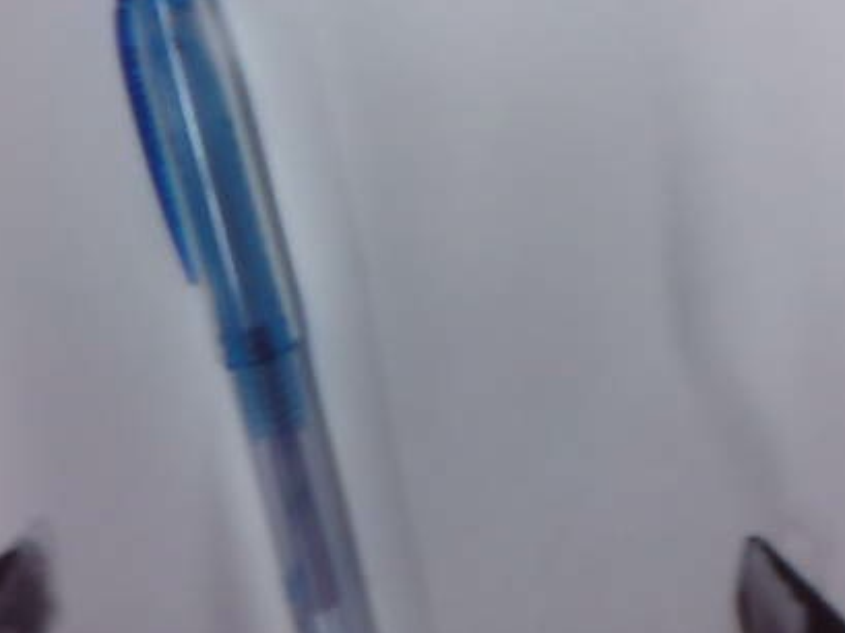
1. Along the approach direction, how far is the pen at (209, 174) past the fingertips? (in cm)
6.4 centimetres
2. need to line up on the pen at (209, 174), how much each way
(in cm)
3.1 centimetres left, 0.7 centimetres up
